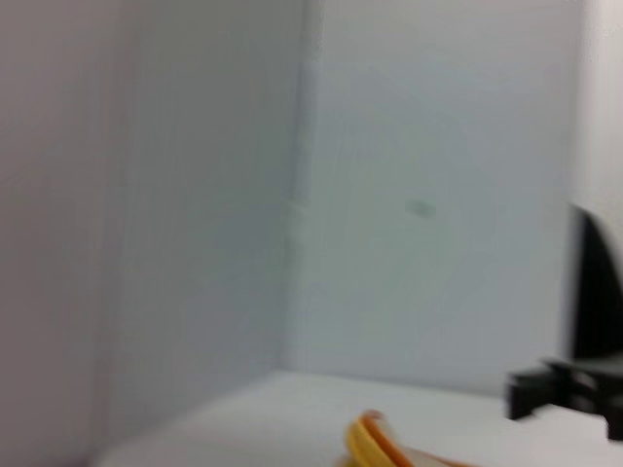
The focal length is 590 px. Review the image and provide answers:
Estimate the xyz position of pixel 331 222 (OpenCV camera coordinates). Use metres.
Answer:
(0.043, -0.023, 0.958)

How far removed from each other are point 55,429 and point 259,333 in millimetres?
377

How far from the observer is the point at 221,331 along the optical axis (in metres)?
0.792

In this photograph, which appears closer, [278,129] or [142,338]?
[142,338]

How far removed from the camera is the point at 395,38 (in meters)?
0.911

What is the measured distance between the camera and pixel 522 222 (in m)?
0.840

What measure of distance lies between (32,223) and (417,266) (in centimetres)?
56.4

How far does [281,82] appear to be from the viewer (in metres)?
0.907

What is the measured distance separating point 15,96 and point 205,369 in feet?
1.346

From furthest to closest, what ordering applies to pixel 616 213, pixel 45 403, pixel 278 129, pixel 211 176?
pixel 616 213, pixel 278 129, pixel 211 176, pixel 45 403

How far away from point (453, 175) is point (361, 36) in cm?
26.4

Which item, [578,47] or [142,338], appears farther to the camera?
[578,47]

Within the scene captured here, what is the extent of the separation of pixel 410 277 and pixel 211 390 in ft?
1.115

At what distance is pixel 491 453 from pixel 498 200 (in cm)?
36.3

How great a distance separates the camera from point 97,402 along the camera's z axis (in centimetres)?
59.4

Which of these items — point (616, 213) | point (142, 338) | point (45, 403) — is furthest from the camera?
point (616, 213)

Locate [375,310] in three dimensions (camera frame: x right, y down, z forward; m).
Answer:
(0.110, 0.117, 0.929)

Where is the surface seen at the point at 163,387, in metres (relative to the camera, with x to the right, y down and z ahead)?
(-0.163, 0.175, 0.687)

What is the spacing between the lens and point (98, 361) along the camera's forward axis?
591mm

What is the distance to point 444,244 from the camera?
0.884 metres

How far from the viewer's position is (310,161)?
3.183 feet

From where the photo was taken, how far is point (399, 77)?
0.909m

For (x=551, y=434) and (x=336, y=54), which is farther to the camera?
(x=336, y=54)
